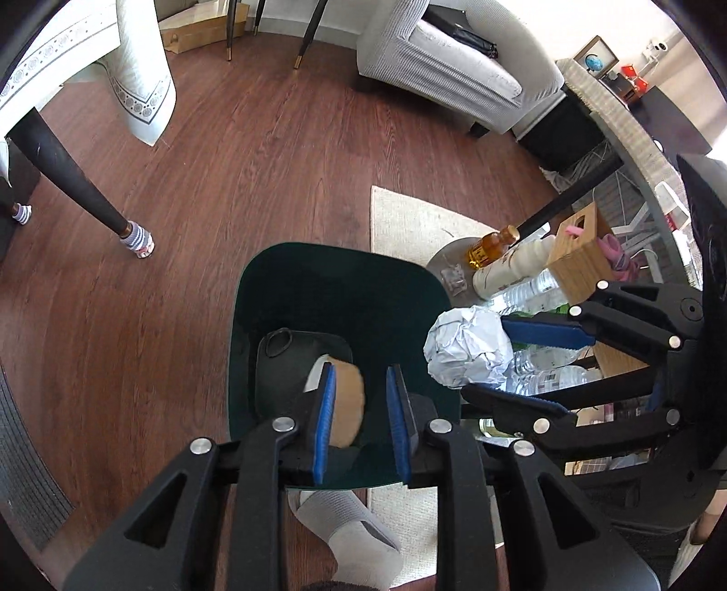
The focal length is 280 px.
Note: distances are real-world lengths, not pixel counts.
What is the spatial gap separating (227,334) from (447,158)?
88.5 centimetres

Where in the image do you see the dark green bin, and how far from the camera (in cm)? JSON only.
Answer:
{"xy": [291, 291], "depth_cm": 34.6}

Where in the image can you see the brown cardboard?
[348, 405]

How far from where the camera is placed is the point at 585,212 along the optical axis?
0.292 m

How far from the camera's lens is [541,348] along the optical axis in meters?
0.356

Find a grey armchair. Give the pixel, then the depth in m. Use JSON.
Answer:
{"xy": [450, 68], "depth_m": 0.657}

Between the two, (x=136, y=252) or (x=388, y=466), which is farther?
(x=136, y=252)

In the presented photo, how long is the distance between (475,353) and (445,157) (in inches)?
37.34

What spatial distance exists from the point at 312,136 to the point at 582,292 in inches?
29.09

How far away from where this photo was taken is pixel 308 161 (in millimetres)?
646

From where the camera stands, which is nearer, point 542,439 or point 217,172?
point 542,439

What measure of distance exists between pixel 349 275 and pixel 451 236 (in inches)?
20.19

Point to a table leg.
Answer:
(68, 175)

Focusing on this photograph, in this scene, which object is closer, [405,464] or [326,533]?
[405,464]

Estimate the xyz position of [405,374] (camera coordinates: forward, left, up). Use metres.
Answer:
(0.364, -0.060, -0.098)

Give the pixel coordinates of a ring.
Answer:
(277,343)

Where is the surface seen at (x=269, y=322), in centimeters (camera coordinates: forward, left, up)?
(43.8, 14.9, -3.4)

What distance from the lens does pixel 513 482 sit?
5.5cm

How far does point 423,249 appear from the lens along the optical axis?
674 mm

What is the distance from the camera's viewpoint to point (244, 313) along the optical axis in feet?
0.848

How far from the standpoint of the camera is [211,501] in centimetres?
5.1

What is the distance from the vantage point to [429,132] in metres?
0.896
